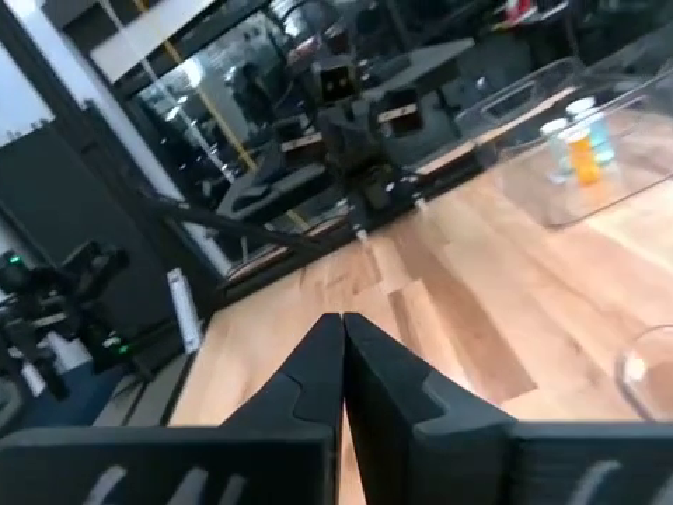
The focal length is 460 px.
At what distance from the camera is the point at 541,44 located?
2.384 metres

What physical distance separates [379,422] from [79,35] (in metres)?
4.162

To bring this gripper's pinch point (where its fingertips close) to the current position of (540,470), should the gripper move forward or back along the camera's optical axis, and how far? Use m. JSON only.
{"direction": "back", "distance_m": 0.073}

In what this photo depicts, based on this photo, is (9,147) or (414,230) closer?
(414,230)

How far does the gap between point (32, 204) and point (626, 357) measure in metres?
3.239

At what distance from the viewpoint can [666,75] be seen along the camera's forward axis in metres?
0.435

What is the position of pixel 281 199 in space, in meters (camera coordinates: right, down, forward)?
(-0.137, -0.128, 1.099)

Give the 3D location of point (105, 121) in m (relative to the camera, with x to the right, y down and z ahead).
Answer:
(-1.735, -0.986, 3.262)

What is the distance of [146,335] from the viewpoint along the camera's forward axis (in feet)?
2.756

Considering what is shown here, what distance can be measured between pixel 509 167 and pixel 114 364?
772mm

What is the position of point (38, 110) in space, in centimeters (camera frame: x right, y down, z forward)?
(-211.0, -100.9, 302.7)

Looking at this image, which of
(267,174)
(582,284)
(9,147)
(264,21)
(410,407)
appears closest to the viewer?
(410,407)

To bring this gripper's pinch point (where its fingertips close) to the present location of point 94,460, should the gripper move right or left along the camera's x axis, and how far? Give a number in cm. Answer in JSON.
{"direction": "left", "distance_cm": 2.1}

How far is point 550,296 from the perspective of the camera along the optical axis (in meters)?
0.417

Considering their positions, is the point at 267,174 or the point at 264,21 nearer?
the point at 267,174

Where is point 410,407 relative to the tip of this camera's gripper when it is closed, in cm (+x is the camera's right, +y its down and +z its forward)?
(0.8, 0.3, -4.7)

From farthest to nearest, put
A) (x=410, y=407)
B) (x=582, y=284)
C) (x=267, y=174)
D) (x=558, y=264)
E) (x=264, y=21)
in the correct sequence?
1. (x=264, y=21)
2. (x=267, y=174)
3. (x=558, y=264)
4. (x=582, y=284)
5. (x=410, y=407)

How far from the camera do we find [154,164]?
3536 millimetres

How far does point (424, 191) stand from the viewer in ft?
2.458

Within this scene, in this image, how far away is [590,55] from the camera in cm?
329.7

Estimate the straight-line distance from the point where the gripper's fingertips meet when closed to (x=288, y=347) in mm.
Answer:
481

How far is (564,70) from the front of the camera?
2.040ft

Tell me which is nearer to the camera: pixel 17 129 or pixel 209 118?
pixel 17 129

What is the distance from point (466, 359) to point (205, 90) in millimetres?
3661

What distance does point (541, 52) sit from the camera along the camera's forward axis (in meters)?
2.407

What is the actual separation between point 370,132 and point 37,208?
293.4 cm

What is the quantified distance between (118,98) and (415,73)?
10.572 ft
